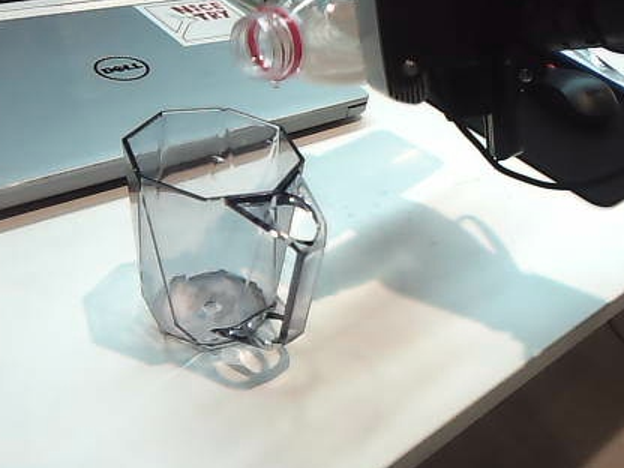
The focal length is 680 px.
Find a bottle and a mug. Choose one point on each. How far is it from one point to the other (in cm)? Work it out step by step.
Bottle: at (282, 45), depth ~ 33.3 cm
Mug: at (228, 231), depth ~ 30.3 cm
Difference in the image plane ~ 9.4 cm
Depth difference = 33.3 - 30.3 = 3.0 cm
Distance = sqrt(difference in the image plane**2 + depth difference**2) = sqrt(9.4**2 + 3.0**2) = 9.9 cm
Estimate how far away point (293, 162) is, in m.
0.324
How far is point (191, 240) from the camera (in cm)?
30.8
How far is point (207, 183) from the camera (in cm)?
35.6
